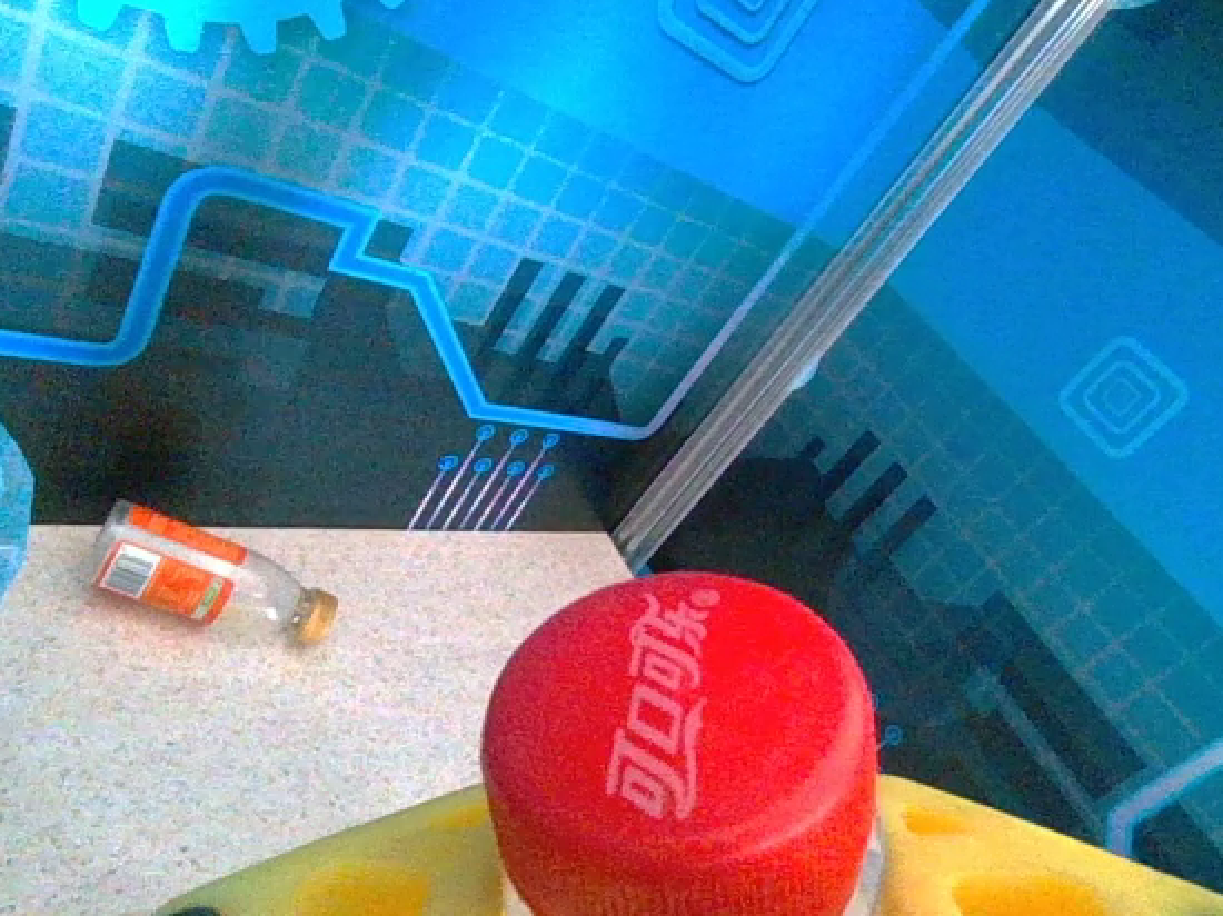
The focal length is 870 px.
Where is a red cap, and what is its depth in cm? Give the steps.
Pixel: (681, 752)
Edge pixels: (485, 784), (875, 784)
Span in the image = 875 − 485 = 390 px
Actual span ≈ 3.0 cm
Depth = focal length × actual span / span in the image = 870 × 3.0 / 390 = 6.7 cm
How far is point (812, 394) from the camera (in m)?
0.867
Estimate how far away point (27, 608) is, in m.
0.544
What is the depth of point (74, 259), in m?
0.476
